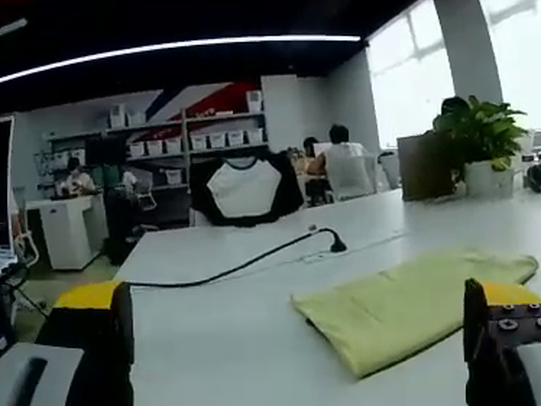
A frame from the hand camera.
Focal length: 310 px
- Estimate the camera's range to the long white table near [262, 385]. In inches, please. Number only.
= 11.5
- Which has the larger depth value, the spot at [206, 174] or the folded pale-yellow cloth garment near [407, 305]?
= spot at [206, 174]
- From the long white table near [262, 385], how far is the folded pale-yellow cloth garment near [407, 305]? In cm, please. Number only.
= 23.2
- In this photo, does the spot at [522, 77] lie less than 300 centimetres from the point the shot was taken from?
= Yes
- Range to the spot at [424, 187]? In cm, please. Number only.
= 107.6
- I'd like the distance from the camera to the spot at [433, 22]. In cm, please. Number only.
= 264.6
